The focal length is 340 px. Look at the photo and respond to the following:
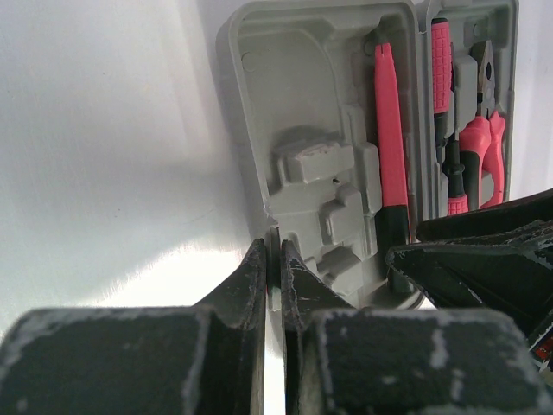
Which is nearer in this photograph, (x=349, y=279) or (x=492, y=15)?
(x=349, y=279)

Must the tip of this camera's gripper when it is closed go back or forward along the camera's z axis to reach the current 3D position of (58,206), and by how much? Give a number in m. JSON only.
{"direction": "back", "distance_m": 0.025}

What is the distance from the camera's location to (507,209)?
0.181m

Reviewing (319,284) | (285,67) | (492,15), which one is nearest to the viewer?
(319,284)

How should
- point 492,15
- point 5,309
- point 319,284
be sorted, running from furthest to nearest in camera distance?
point 492,15 → point 5,309 → point 319,284

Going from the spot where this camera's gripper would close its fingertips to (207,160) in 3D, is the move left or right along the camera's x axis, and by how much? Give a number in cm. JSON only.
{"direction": "left", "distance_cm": 3.1}

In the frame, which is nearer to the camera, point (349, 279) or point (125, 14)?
point (125, 14)

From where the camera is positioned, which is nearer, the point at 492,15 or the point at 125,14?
the point at 125,14

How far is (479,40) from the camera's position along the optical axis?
0.817ft

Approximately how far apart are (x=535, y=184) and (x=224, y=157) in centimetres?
42.0

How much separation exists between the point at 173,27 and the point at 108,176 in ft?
0.217

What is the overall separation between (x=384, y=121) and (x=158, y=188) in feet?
0.426

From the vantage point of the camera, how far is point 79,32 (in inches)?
4.66

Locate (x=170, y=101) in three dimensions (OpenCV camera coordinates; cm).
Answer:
(-4.6, -4.5, 14.1)

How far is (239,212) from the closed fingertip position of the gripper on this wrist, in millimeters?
32

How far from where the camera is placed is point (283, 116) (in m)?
0.170

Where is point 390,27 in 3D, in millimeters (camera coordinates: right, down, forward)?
(63, -103, 189)

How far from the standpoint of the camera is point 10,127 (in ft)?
0.368

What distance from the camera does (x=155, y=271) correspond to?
0.494 feet

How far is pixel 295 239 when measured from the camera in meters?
0.185

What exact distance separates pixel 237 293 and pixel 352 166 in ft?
0.401

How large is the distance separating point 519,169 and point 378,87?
28.0 cm

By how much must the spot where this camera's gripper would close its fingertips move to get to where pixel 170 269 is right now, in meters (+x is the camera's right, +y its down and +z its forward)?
(-0.048, 0.010, 0.005)

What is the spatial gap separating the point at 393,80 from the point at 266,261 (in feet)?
0.442

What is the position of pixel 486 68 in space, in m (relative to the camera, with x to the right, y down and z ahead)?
(0.155, -0.104, 0.248)

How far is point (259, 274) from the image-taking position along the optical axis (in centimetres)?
10.3

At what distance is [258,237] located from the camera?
162 mm
